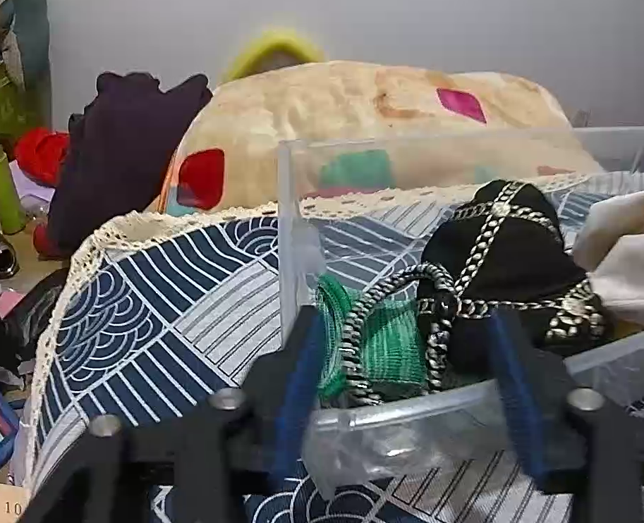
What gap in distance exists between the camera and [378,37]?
1345mm

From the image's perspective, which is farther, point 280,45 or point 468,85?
point 280,45

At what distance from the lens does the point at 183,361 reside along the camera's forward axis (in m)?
0.218

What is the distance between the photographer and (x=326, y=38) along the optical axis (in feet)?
4.395

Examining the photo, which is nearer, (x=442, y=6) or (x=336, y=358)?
(x=336, y=358)

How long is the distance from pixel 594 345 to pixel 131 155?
0.634 m

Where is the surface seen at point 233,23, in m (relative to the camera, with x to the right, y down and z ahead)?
(-0.333, -0.779, 1.286)

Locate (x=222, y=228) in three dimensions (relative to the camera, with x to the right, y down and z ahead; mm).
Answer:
(-70, -22, 297)

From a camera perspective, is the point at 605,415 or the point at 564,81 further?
the point at 564,81

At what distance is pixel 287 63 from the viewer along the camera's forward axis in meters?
1.361

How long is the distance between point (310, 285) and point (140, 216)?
19.2 centimetres

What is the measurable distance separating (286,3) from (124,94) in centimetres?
83.8

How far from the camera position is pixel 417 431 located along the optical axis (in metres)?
0.124

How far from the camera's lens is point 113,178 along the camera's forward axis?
1.884 ft

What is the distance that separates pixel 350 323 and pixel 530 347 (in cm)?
8.3

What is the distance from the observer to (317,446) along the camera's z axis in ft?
0.395

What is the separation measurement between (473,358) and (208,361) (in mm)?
138

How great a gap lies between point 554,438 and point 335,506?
0.121m

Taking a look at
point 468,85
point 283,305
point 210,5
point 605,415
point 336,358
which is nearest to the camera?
point 605,415

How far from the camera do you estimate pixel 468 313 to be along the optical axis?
140mm

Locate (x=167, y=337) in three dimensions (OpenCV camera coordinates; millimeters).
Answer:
(-88, 44, 232)

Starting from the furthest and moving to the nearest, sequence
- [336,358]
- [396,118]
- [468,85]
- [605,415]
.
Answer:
1. [468,85]
2. [396,118]
3. [336,358]
4. [605,415]

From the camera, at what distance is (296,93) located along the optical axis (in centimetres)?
67.3
